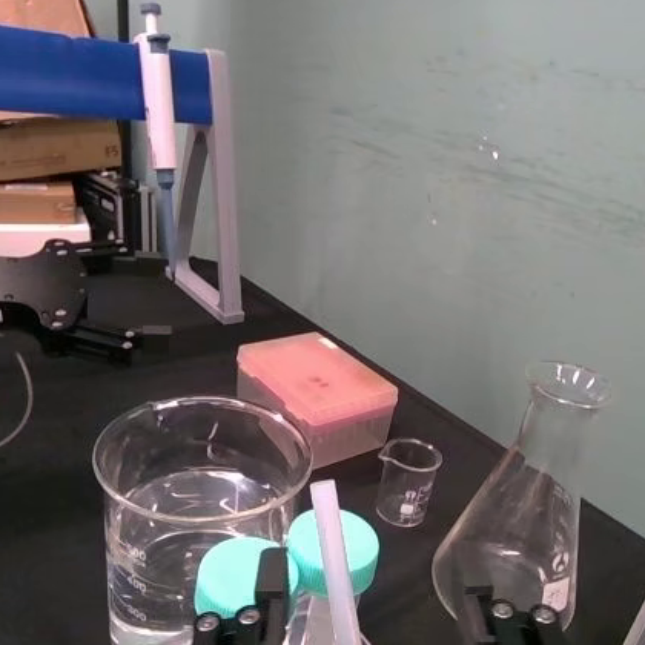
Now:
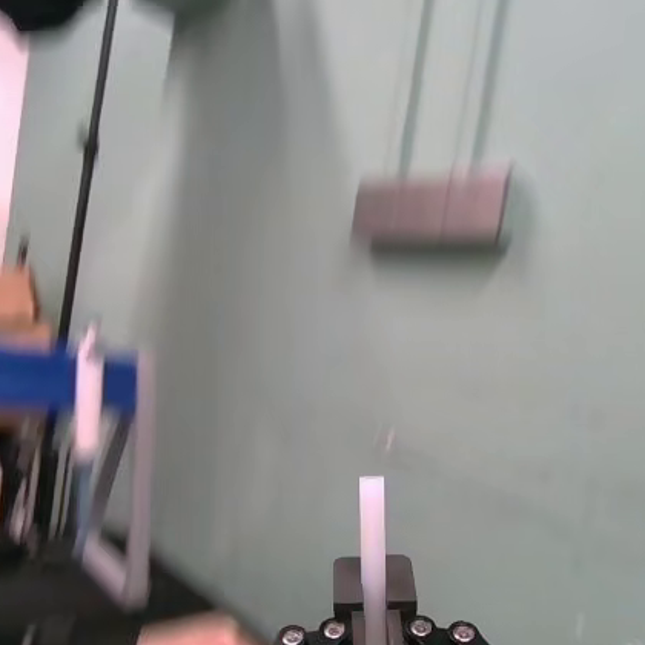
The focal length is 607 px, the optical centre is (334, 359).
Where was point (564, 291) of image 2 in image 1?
out of view
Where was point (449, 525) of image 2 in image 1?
[557, 245]
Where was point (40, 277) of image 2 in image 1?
[91, 4]
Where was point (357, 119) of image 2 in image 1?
out of view
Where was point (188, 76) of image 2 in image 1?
out of view
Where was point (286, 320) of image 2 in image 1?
[371, 16]
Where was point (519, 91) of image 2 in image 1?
out of view
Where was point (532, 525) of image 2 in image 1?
out of view
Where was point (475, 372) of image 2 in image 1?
[608, 57]
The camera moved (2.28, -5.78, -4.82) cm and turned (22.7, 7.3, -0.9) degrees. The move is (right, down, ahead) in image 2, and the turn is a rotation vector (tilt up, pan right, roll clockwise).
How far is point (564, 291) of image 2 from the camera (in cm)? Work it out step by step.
In image 1: out of view, so can't triangulate
Depth ≈ 72.4 cm
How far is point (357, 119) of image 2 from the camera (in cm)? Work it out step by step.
In image 1: out of view, so can't triangulate
Depth ≈ 100.2 cm
